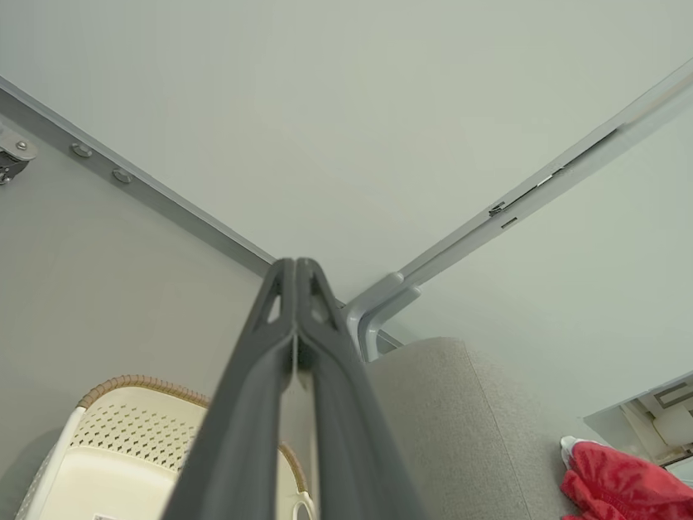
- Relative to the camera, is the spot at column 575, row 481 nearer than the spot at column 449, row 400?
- Yep
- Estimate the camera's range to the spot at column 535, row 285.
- Roughly 39.6in from the viewpoint.
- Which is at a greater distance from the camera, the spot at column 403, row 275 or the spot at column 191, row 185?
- It's the spot at column 403, row 275.
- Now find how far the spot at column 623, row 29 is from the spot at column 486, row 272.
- About 19.7in, straight-line.
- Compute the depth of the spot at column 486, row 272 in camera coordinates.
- It's about 37.9in away.
